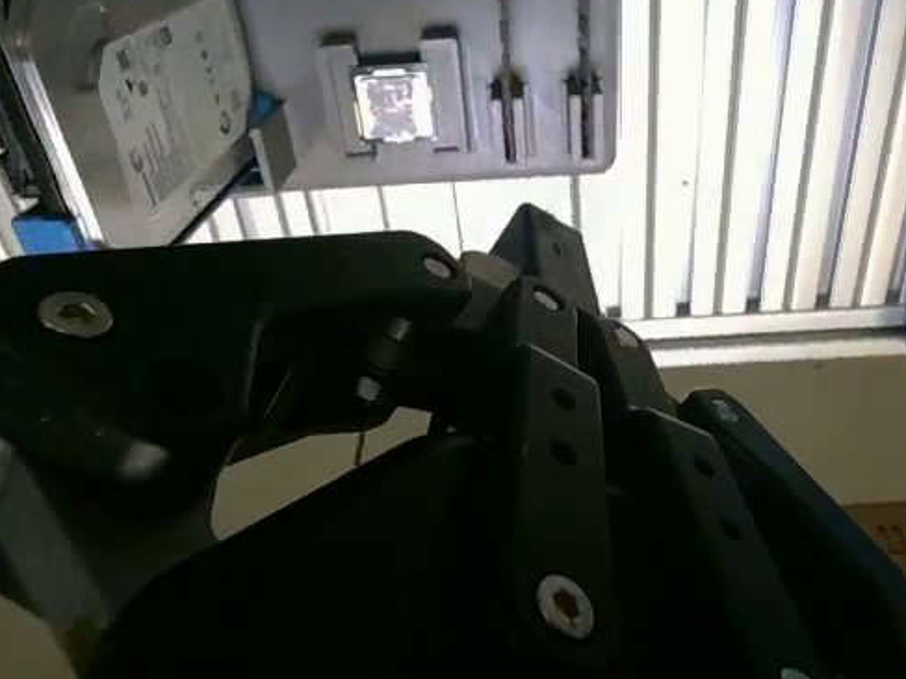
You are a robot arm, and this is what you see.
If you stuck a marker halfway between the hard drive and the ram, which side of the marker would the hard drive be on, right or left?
left
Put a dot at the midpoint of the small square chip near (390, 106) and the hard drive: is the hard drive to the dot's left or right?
left
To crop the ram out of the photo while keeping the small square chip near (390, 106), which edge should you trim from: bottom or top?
top
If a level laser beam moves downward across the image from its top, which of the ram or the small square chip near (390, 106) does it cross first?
the ram
